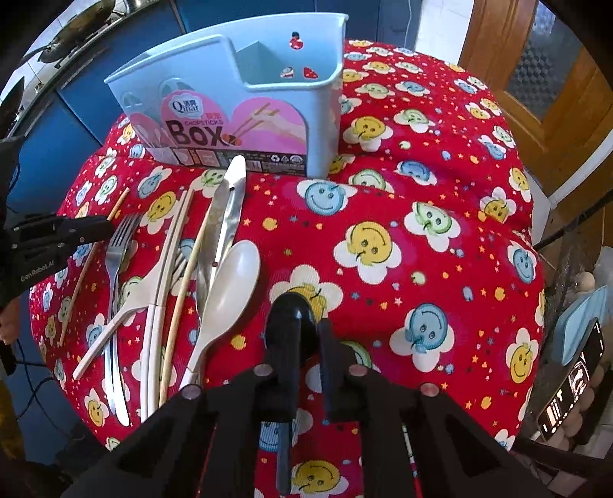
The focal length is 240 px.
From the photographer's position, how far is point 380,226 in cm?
13.9

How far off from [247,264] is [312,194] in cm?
6.6

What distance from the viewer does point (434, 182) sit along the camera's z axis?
16.6 cm

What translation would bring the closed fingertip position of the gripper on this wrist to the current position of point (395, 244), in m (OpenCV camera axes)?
(0.053, -0.050, 0.006)

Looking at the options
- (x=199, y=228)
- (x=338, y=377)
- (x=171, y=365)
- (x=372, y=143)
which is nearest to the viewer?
(x=338, y=377)

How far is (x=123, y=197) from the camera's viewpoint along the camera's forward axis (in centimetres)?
17.3

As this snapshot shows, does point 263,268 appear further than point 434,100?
No

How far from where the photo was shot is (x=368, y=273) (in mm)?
131

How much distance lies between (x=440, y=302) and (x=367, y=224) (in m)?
0.065

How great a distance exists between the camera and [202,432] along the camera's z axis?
0.181 feet

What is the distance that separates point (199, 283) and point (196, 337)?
3.4 centimetres

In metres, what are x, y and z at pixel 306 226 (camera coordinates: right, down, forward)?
(0.000, -0.025, 0.143)

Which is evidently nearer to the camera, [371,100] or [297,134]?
[297,134]

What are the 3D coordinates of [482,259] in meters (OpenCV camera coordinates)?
(0.118, -0.004, 0.127)

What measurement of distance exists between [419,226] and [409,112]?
12.7 cm

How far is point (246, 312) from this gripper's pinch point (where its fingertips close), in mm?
37

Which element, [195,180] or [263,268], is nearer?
[263,268]

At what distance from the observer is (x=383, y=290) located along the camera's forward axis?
0.420 feet

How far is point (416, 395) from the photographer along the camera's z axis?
65mm

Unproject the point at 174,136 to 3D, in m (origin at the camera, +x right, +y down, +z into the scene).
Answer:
(-0.103, -0.101, 0.142)

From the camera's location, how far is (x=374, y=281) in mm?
129

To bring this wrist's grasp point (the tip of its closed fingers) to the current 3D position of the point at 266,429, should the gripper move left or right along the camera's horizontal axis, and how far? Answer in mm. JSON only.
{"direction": "left", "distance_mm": 24}

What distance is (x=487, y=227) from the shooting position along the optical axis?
13.5 centimetres

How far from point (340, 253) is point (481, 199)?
5.67 inches

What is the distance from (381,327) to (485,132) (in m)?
0.235

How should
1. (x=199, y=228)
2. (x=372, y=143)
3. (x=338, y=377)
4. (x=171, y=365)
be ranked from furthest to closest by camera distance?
1. (x=372, y=143)
2. (x=199, y=228)
3. (x=171, y=365)
4. (x=338, y=377)

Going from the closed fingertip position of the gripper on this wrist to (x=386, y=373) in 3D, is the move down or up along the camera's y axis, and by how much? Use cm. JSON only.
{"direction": "down", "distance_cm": 2.2}
